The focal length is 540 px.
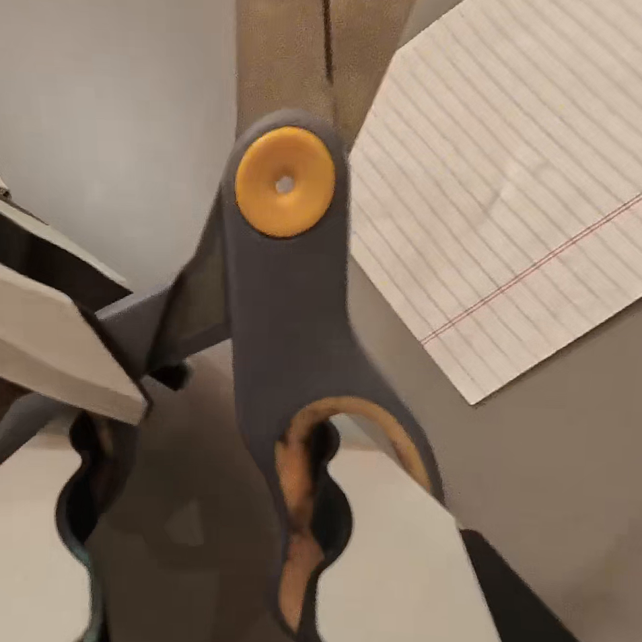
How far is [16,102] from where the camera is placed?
0.272 m

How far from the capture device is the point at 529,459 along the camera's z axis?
190 millimetres

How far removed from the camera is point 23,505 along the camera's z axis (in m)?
0.081

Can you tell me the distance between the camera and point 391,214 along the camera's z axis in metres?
0.227

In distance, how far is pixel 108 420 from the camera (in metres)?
0.116

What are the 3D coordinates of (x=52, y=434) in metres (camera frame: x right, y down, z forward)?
(-0.056, 0.023, 0.102)

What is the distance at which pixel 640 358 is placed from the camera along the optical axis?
200mm

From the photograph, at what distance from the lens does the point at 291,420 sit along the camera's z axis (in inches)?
4.30

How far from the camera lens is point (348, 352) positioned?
0.107 metres

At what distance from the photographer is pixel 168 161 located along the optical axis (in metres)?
0.249
